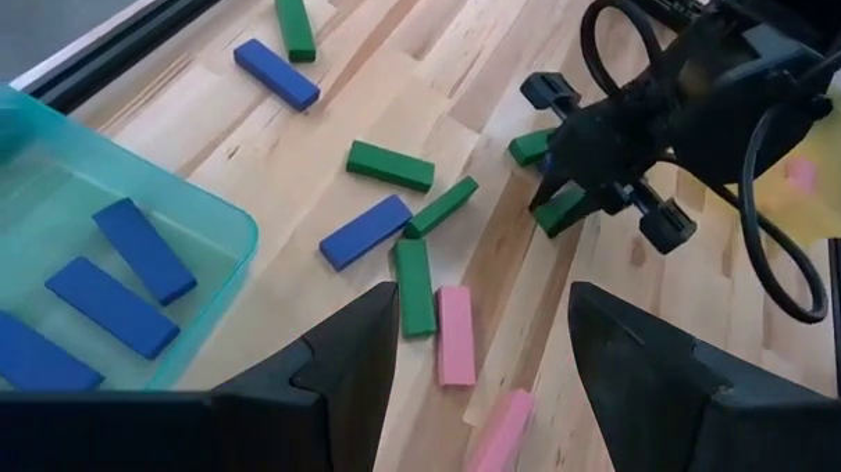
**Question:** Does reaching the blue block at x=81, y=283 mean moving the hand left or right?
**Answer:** Left.

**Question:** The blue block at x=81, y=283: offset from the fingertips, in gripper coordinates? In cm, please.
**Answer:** Left: 23.6 cm, down: 7.2 cm and forward: 14.8 cm.

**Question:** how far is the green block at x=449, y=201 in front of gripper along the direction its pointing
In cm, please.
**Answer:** ~26.6 cm.

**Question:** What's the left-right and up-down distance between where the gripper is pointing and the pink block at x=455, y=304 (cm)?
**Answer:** Left: 0.5 cm and down: 12.1 cm.

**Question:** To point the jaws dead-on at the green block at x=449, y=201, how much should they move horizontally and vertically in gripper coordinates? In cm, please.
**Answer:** Left: 0.9 cm and down: 5.5 cm.

